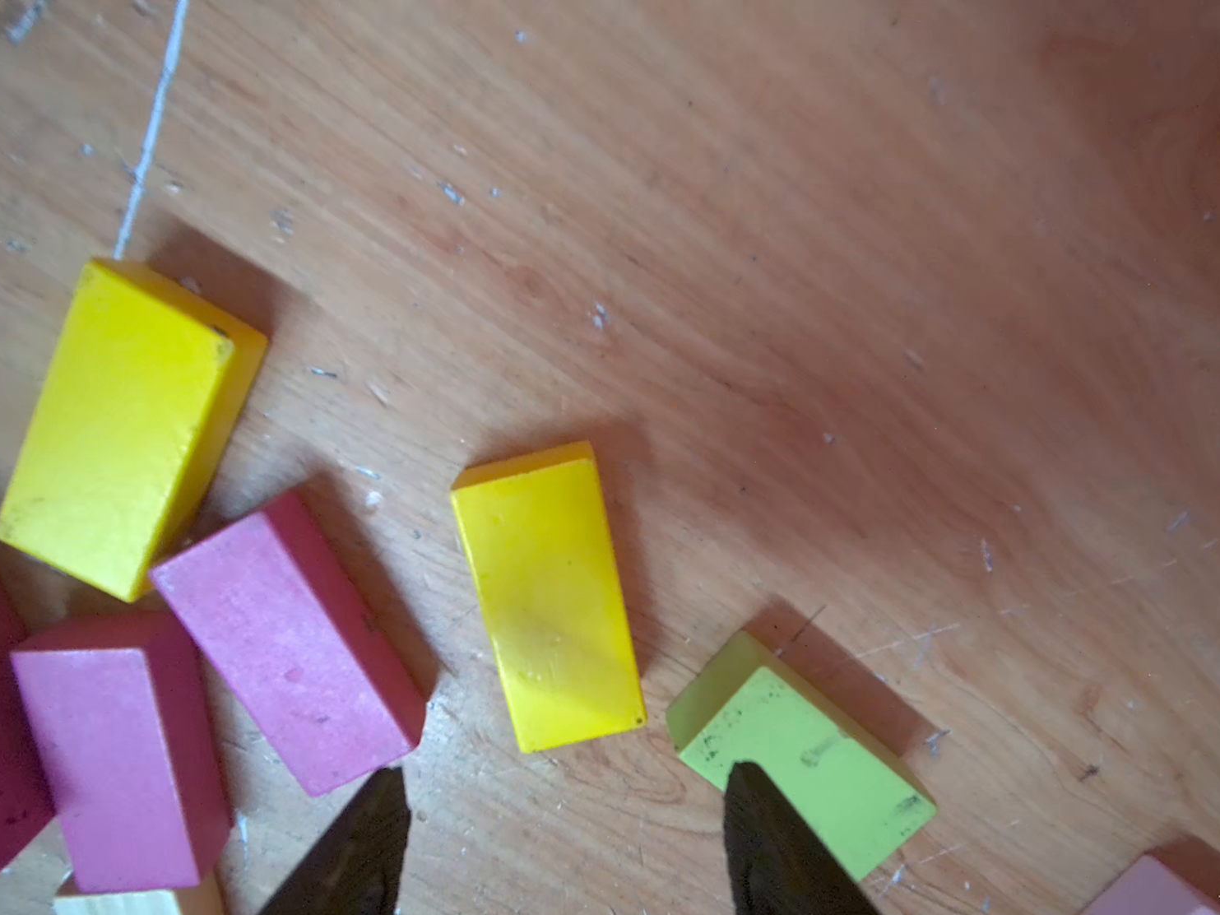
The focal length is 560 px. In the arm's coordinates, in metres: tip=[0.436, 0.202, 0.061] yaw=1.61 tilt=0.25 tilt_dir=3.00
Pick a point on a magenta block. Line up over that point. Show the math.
Magenta block: at (264, 598)
Spot straight below the gripper: (568, 697)
Offset right in the image ≈ -0.064 m
Offset up in the image ≈ 0.023 m
Image right, in the arm's axes = (cos(yaw), sin(yaw)) = (cos(1.61), sin(1.61)) = (-0.039, 0.999)
Image up, in the arm's axes = (-sin(yaw), cos(yaw)) = (-0.999, -0.039)
Move = offset right * image right + offset up * image up = -0.064 * (-0.039, 0.999) + 0.023 * (-0.999, -0.039) = (-0.020, -0.065) m
New position = tip + move = (0.436, 0.202) + (-0.020, -0.065) = (0.416, 0.137) m
Length of the move = sqrt((-0.020)^2 + (-0.065)^2) = 0.068 m
Lined up before moving (within 0.02 m)? 0.068 >= 0.02, so no
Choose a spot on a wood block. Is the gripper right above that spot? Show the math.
Wood block: at (746, 714)
Spot straight below the gripper: (568, 697)
Offset right in the image ≈ 0.041 m
Offset up in the image ≈ -0.005 m
Image right, in the arm's axes = (cos(yaw), sin(yaw)) = (cos(1.61), sin(1.61)) = (-0.039, 0.999)
Image up, in the arm's axes = (-sin(yaw), cos(yaw)) = (-0.999, -0.039)
Move = offset right * image right + offset up * image up = 0.041 * (-0.039, 0.999) + (-0.005) * (-0.999, -0.039) = (0.003, 0.041) m
New position = tip + move = (0.436, 0.202) + (0.003, 0.041) = (0.439, 0.243) m
Length of the move = sqrt(0.003^2 + 0.041^2) = 0.041 m
Lined up (within 0.02 m)? 0.041 >= 0.02, so no
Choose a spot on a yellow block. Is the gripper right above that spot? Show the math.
Yellow block: at (154, 361)
Spot straight below the gripper: (568, 697)
Offset right in the image ≈ -0.079 m
Offset up in the image ≈ 0.068 m
Image right, in the arm's axes = (cos(yaw), sin(yaw)) = (cos(1.61), sin(1.61)) = (-0.039, 0.999)
Image up, in the arm's axes = (-sin(yaw), cos(yaw)) = (-0.999, -0.039)
Move = offset right * image right + offset up * image up = -0.079 * (-0.039, 0.999) + 0.068 * (-0.999, -0.039) = (-0.065, -0.082) m
New position = tip + move = (0.436, 0.202) + (-0.065, -0.082) = (0.371, 0.120) m
Length of the move = sqrt((-0.065)^2 + (-0.082)^2) = 0.105 m
Lined up (within 0.02 m)? 0.105 >= 0.02, so no
